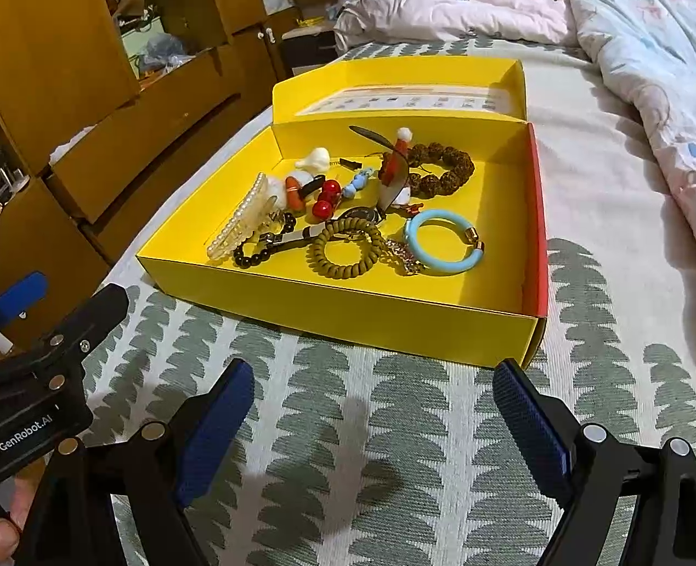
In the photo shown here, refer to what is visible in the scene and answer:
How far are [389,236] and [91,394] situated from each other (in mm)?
332

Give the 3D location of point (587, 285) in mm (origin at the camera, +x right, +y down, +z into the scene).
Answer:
(181, 3, 212)

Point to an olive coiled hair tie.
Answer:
(348,250)

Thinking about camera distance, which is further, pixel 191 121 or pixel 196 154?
pixel 196 154

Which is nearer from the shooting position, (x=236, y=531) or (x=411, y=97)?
(x=236, y=531)

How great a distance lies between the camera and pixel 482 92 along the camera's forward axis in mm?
416

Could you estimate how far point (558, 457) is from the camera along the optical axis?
0.211ft

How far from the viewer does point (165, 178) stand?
39.35 inches

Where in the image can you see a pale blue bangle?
(444,241)

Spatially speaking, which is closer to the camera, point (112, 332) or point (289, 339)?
point (289, 339)

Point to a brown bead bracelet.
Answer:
(444,167)

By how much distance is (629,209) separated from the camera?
24.9 cm

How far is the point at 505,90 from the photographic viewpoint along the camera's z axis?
0.424 metres

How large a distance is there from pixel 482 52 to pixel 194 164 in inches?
39.75

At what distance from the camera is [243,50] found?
4.162 ft

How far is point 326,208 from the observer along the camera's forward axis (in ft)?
1.017

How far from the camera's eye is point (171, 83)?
0.860 metres

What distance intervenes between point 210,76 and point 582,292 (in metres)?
1.282

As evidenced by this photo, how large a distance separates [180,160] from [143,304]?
0.927 metres

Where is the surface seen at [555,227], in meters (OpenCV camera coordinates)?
(0.183, -0.048, 0.258)
